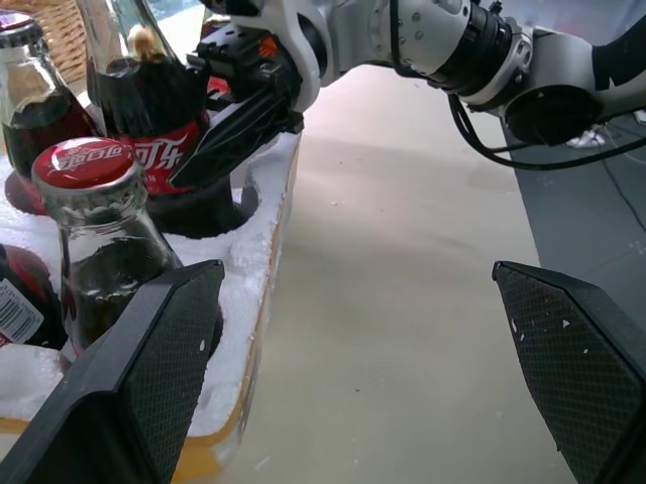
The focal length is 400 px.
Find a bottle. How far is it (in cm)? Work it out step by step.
Location: (151, 100)
Endpoints: (106, 128), (205, 101)
Span in the image = sqrt((205 - 106)**2 + (128 - 101)**2) = 103 px
True span ~ 5.0 cm
Distance = focal length * true span / span in the image = 400 * 5.0 / 103 = 19.4 cm
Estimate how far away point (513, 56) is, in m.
0.279
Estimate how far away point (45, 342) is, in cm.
17.5
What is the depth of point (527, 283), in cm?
8.8
